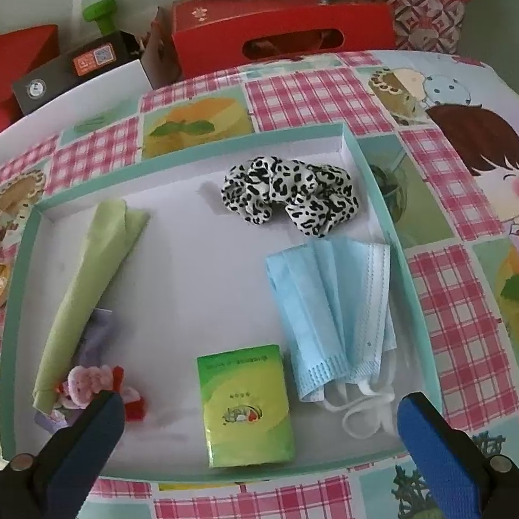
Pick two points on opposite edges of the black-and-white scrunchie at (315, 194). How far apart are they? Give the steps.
Physical span ≈ 9.6 cm
Edges: (222, 186), (358, 206)
Span in the image = √((358 − 222)² + (206 − 186)²) = 137 px
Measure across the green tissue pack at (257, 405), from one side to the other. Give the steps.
Physical span ≈ 4.5 cm
Edges: (203, 413), (287, 401)
Span in the image = √((287 − 203)² + (413 − 401)²) = 85 px
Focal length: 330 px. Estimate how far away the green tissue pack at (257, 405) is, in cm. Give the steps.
Depth = focal length × physical span / span in the image = 330 × 4.5 / 85 = 17.5 cm
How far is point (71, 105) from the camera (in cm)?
35.1
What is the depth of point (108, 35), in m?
0.300
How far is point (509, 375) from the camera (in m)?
0.162
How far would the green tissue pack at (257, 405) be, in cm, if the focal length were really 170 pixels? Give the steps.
Depth = focal length × physical span / span in the image = 170 × 4.5 / 85 = 9.0 cm
